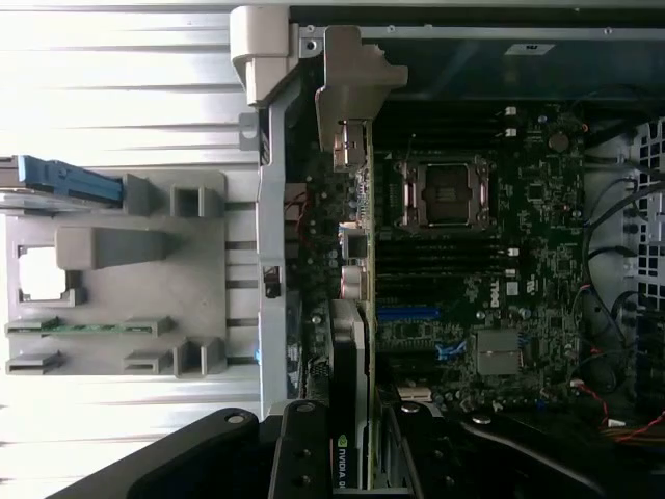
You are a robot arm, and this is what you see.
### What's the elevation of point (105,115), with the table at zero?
About 0.00 meters

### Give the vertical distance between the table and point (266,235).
About 0.17 meters

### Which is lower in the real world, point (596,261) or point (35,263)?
Point (596,261)

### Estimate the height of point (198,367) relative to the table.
About 0.03 meters

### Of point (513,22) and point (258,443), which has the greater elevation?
Point (258,443)

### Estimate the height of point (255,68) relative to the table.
About 0.16 meters

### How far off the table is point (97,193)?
About 0.08 meters

